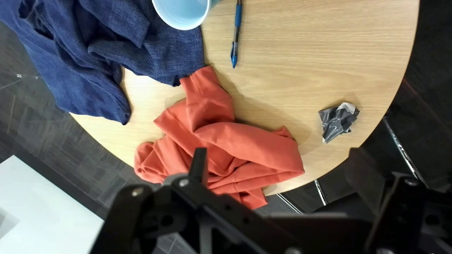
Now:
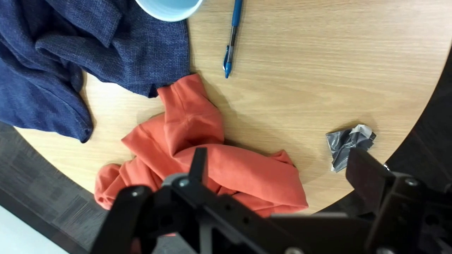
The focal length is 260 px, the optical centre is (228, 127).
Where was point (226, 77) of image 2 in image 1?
[234, 67]
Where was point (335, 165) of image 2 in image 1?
[325, 136]
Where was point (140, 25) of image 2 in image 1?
[164, 28]
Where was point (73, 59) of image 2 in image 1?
[115, 59]
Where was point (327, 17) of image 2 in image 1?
[310, 15]
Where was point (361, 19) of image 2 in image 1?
[338, 15]
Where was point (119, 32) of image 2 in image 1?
[148, 36]
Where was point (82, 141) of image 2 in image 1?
[123, 123]
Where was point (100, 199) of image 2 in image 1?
[139, 170]
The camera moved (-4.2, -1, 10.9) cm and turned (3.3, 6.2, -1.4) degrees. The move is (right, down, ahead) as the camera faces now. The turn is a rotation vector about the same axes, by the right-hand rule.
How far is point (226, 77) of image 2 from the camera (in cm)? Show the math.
Same point in image 1: (234, 67)
Lens distortion: small
Without the rotation = (234, 67) rotated by (-3.3, -6.2, 1.4) degrees = (207, 82)
Shift in x = 207 - 226 = -19 px
Pixels from centre = 207 - 228 = -21 px
Depth = (focal length * move right - pixels from centre * move ahead) / shift = (260 * (-4.2) - (-21) * 10.9) / (-19) = (-1092 - (-228.9)) / (-19) = -863.1 / (-19) = 45.4 cm
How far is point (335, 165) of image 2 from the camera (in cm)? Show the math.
Same point in image 1: (325, 136)
Lens distortion: small
Without the rotation = (325, 136) rotated by (-3.3, -6.2, 1.4) degrees = (294, 152)
Shift in x = 294 - 335 = -41 px
Pixels from centre = 294 - 228 = 66 px
Depth = (focal length * move right - pixels from centre * move ahead) / shift = (260 * (-4.2) - 66 * 10.9) / (-41) = (-1092 - 719.4) / (-41) = -1811.4 / (-41) = 44.2 cm
